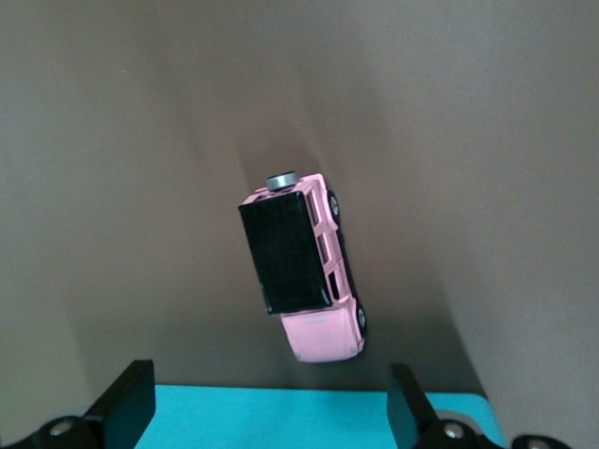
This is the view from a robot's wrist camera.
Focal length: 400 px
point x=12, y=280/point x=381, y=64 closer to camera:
Point x=381, y=64
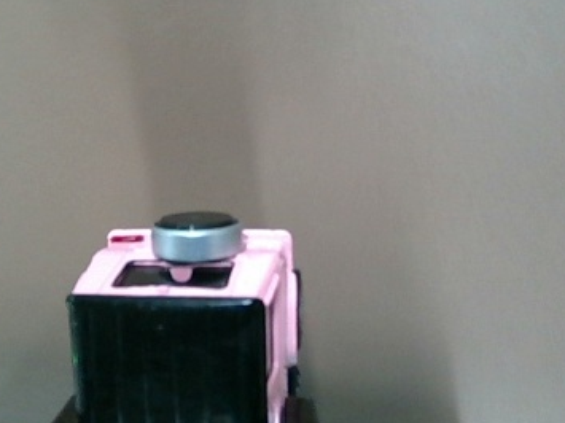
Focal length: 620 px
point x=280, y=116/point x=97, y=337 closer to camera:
Point x=97, y=337
